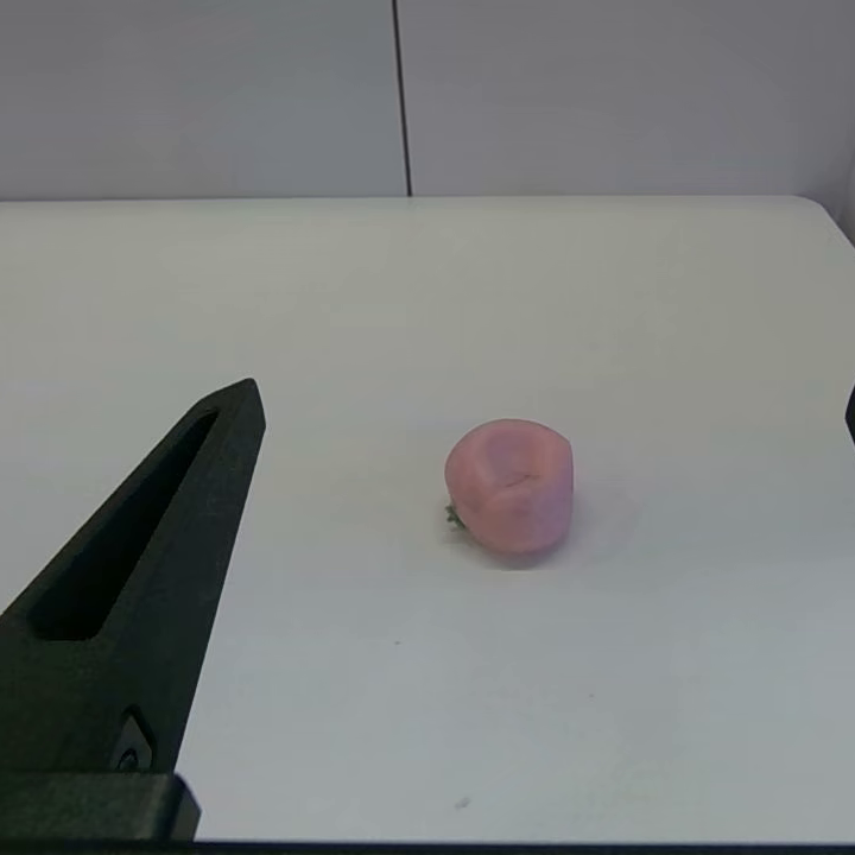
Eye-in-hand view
[request] The peach at pixel (511, 458) less wide than 8 cm? Yes or no?
[reply] Yes.
[request] I'd like the distance from the camera to the peach at pixel (511, 458). Measure in centimeters. Digits only.
[reply] 35.4
